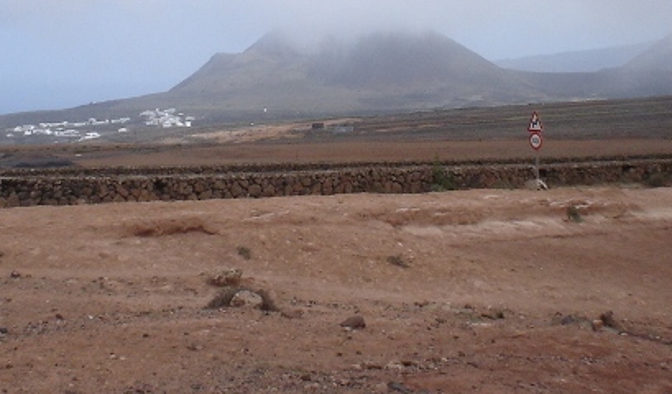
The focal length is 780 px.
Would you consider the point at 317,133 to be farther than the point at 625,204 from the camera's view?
Yes

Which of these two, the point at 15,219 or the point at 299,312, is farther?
the point at 15,219

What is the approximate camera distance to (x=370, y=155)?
36.9m

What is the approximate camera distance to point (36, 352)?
662 cm

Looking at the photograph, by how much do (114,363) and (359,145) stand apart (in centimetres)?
3880

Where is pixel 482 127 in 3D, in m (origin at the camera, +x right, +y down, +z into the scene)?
(10.54, -5.12, 57.51)

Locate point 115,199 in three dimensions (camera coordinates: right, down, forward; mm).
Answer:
(-5460, 69, 18885)

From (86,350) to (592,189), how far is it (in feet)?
55.8

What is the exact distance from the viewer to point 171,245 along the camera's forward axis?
12.5m

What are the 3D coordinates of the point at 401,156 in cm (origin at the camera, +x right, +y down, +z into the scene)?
(292, -184, 3547)

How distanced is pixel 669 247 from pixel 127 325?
36.4ft

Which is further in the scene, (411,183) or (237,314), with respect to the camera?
(411,183)

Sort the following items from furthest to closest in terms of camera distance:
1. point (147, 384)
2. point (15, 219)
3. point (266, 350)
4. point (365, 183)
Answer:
point (365, 183)
point (15, 219)
point (266, 350)
point (147, 384)

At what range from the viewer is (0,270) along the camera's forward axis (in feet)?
34.3

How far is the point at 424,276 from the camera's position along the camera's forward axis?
12.2 meters

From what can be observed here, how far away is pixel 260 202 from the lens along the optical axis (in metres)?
16.5

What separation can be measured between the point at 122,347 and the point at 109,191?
42.1ft

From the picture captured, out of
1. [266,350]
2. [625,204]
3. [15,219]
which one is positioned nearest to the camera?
[266,350]

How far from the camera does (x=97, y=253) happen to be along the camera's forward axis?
11.6 metres

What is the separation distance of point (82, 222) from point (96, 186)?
19.8ft

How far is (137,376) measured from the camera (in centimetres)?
616

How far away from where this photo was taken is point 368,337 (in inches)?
306

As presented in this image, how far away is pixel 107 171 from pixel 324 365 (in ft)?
63.4
